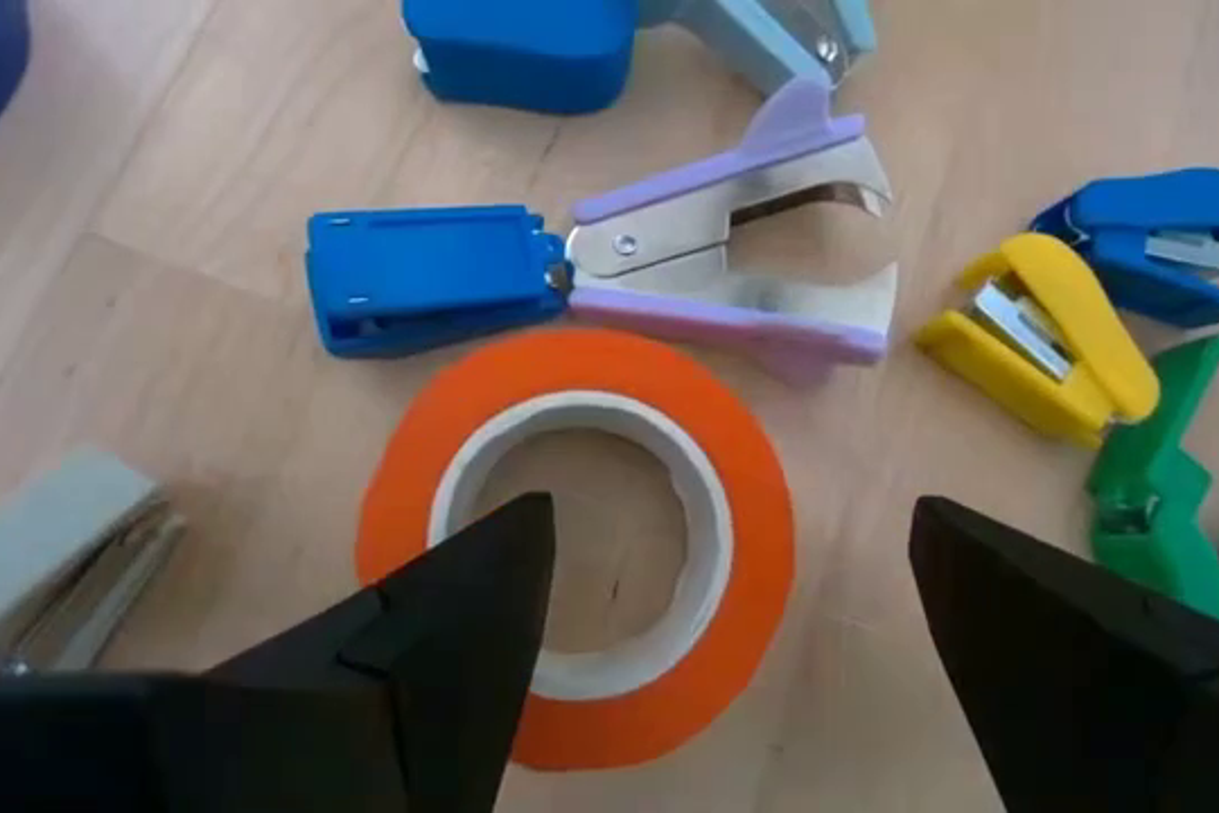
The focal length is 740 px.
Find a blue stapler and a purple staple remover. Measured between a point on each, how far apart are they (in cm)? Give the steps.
Blue stapler: at (425, 276), depth: about 10.9 cm
Purple staple remover: at (667, 229), depth: about 12.5 cm
Offset across the image: about 3.7 cm
Depth offset = 12.5 - 10.9 = 1.6 cm
Distance = sqrt(offset across the image^2 + depth offset^2) = sqrt(3.7^2 + 1.6^2) = 4.0 cm
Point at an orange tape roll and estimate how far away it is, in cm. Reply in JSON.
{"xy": [579, 536], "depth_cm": 12.7}
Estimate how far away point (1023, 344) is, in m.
0.129
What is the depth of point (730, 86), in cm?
14.4
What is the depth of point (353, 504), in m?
0.122
